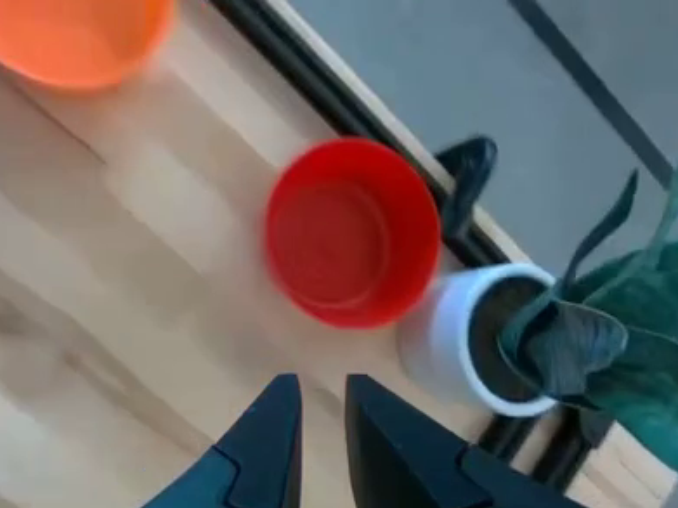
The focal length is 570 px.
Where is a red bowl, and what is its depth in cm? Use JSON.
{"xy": [351, 222], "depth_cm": 39.5}
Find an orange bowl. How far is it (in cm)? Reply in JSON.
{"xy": [73, 44], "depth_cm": 34.2}
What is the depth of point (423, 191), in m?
0.361
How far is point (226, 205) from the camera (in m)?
0.372
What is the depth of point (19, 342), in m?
0.332
